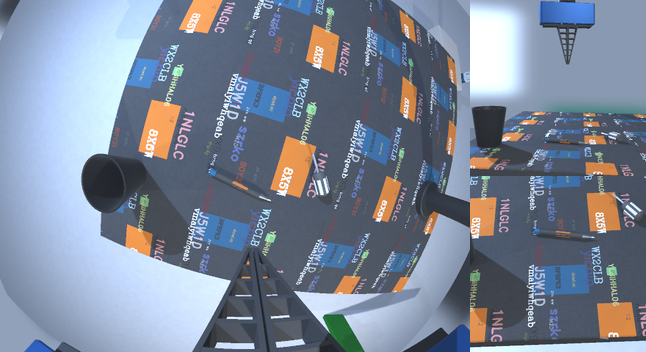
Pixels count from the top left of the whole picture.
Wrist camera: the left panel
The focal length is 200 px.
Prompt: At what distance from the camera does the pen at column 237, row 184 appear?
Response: approx. 31 cm

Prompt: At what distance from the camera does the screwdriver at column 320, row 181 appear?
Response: approx. 30 cm

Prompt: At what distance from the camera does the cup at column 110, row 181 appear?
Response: approx. 29 cm

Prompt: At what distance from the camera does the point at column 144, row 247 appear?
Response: approx. 34 cm

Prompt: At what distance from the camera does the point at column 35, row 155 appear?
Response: approx. 123 cm

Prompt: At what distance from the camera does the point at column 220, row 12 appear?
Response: approx. 27 cm

